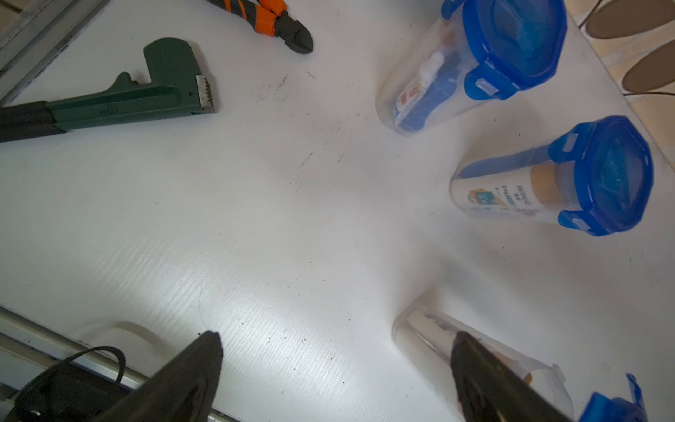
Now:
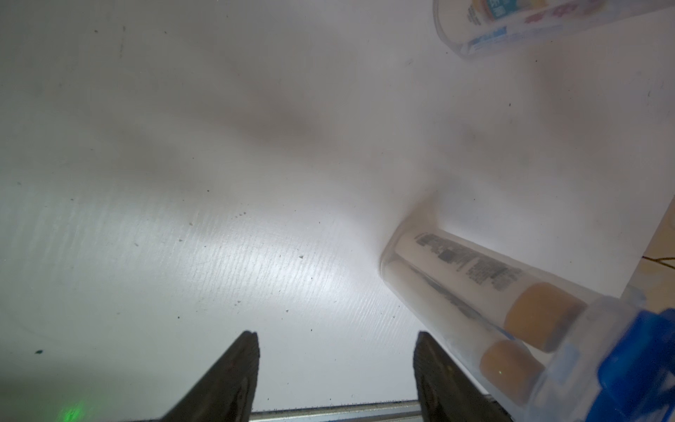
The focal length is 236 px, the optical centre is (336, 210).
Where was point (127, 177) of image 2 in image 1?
[277, 246]
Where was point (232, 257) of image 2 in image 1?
[310, 307]
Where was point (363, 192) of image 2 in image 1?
[396, 285]
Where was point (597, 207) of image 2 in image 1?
[600, 349]
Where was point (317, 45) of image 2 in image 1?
[383, 198]
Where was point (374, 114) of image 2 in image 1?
[409, 237]
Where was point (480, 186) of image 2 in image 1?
[482, 301]
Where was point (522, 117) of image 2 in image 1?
[513, 257]
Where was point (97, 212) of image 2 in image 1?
[258, 261]
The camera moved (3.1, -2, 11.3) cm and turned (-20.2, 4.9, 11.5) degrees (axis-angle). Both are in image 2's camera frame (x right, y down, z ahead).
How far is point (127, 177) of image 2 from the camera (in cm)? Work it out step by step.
Match in image 1: (277, 246)
Lens distortion: small
Corrected for the turn = (277, 246) rotated by (20.2, -4.9, -11.5) degrees = (255, 176)
Disparity in x = 255 - 127 = 128 px
Pixels from centre = 255 - 336 = -81 px
Depth = (focal length · move right - pixels from centre · move ahead) / disparity = (236 · 3.1 - (-81) · 11.3) / 128 = (731.6 - (-915.3)) / 128 = 1646.9 / 128 = 12.9 cm
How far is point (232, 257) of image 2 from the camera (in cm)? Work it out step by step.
Match in image 1: (310, 307)
Lens distortion: small
Corrected for the turn = (310, 307) rotated by (20.2, -4.9, -11.5) degrees = (303, 225)
Disparity in x = 303 - 232 = 71 px
Pixels from centre = 303 - 336 = -33 px
Depth = (focal length · move right - pixels from centre · move ahead) / disparity = (236 · 3.1 - (-33) · 11.3) / 71 = (731.6 - (-372.9)) / 71 = 1104.5 / 71 = 15.6 cm
